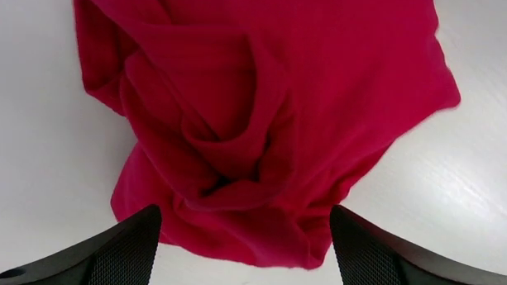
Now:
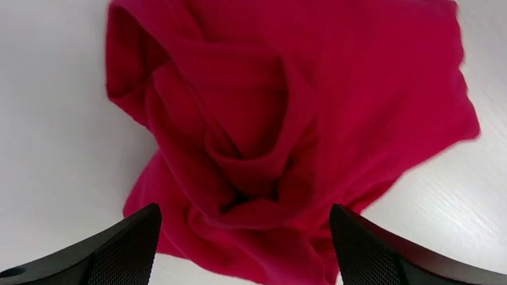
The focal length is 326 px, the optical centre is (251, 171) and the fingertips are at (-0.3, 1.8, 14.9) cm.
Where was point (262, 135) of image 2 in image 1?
[240, 115]
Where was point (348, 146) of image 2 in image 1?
[328, 120]
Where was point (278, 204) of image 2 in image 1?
[259, 184]
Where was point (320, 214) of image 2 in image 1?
[306, 194]
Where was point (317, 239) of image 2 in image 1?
[304, 218]
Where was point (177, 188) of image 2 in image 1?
[161, 176]
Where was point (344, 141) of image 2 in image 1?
[323, 115]
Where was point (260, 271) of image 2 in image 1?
[248, 252]
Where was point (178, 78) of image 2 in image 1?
[151, 65]
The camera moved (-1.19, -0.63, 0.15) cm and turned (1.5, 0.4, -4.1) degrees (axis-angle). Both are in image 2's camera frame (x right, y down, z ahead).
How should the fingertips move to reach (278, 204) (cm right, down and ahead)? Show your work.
In image 1: (259, 184)
Lens distortion: small
Corrected for the turn = (259, 184) rotated by (-1.5, -0.4, 4.1) degrees = (255, 193)
Shift in x = 255 - 278 = -23 px
Pixels from centre = 255 - 251 = 4 px
Depth = (focal length * move right - pixels from centre * move ahead) / shift = (326 * (-1.19) - 4 * 0.15) / (-23) = (-387.94 - 0.6) / (-23) = -388.54 / (-23) = 16.9 cm
Right of the camera = (x - centre x) * depth / focal length = (278 - 251) * 16.9 / 326 = 1.4 cm
Down from the camera = (y - centre y) * depth / focal length = (204 - 171) * 16.9 / 326 = 1.7 cm
From the fingertips = (right, down, depth) - fingertips = (1.4, 1.7, 16.9) - (-0.3, 1.8, 14.9) = (1.7, -0.1, 2.0) cm
Is that point where the fingertips would close? maybe
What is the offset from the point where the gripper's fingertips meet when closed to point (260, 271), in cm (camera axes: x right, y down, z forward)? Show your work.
In image 1: (248, 252)
Lens distortion: small
Corrected for the turn = (248, 252) rotated by (-1.5, -0.4, 4.1) degrees = (240, 261)
Shift in x = 240 - 260 = -20 px
Pixels from centre = 240 - 251 = -11 px
Depth = (focal length * move right - pixels from centre * move ahead) / shift = (326 * (-1.19) - (-11) * 0.15) / (-20) = (-387.94 - (-1.65)) / (-20) = -386.29 / (-20) = 19.3 cm
Right of the camera = (x - centre x) * depth / focal length = (260 - 251) * 19.3 / 326 = 0.5 cm
Down from the camera = (y - centre y) * depth / focal length = (271 - 171) * 19.3 / 326 = 5.9 cm
From the fingertips = (right, down, depth) - fingertips = (0.5, 5.9, 19.3) - (-0.3, 1.8, 14.9) = (0.8, 4.1, 4.4) cm
Is that point where the fingertips would close? no
